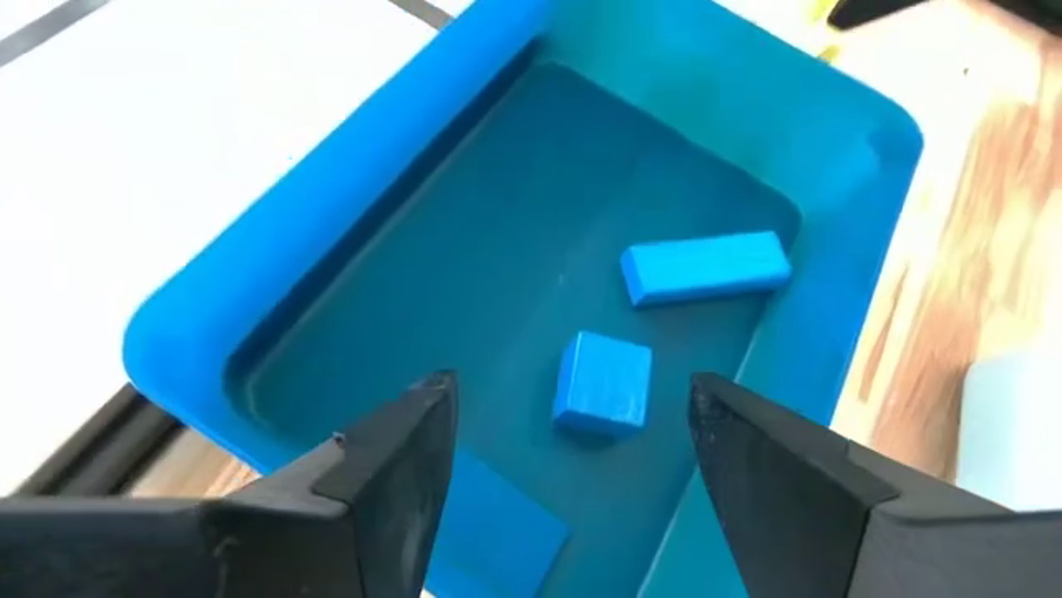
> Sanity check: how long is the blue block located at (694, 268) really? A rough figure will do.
approx. 8 cm
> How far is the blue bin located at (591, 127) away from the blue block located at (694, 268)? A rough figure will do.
approx. 10 cm
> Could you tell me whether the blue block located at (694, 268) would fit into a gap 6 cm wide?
yes
